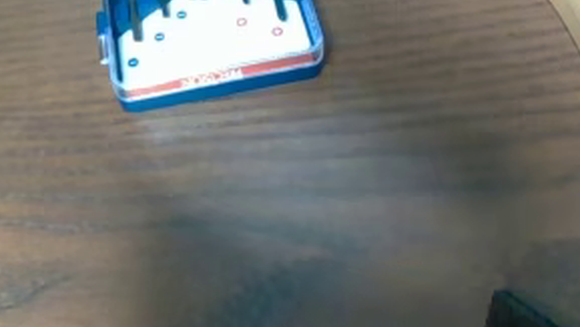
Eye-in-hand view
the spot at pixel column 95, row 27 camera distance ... 9.1 in
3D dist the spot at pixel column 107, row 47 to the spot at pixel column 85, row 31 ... 0.8 in
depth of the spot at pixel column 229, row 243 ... 7.7 in
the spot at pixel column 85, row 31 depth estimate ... 9.0 in
